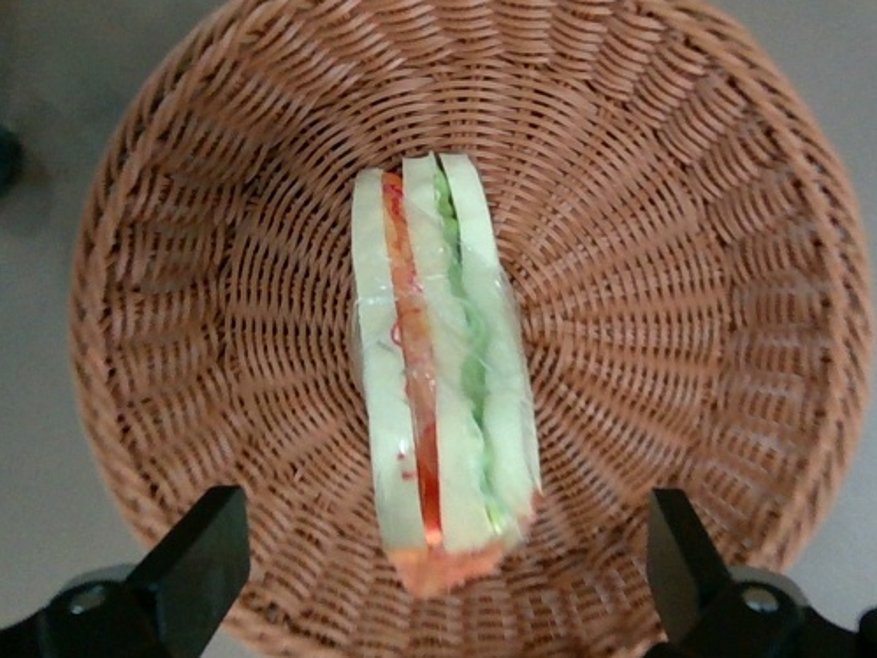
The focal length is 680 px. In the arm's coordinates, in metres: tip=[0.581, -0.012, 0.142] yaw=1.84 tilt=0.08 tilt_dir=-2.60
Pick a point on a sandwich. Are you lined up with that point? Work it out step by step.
Sandwich: at (438, 405)
Going straight down, the gripper lands at: (460, 466)
Error right in the image ≈ -0.006 m
Error up in the image ≈ 0.014 m
Image right, in the arm's axes = (cos(yaw), sin(yaw)) = (cos(1.84), sin(1.84)) = (-0.266, 0.964)
Image up, in the arm's axes = (-sin(yaw), cos(yaw)) = (-0.964, -0.266)
Move = error right · image right + error up · image up = -0.006 · (-0.266, 0.964) + 0.014 · (-0.964, -0.266) = (-0.012, -0.010) m
Target = tip + move = (0.581, -0.012) + (-0.012, -0.010) = (0.569, -0.022) m
Length of the move = √((-0.012)² + (-0.010)²) = 0.016 m
Lined up (within 0.02 m)? 0.016 < 0.02, so yes
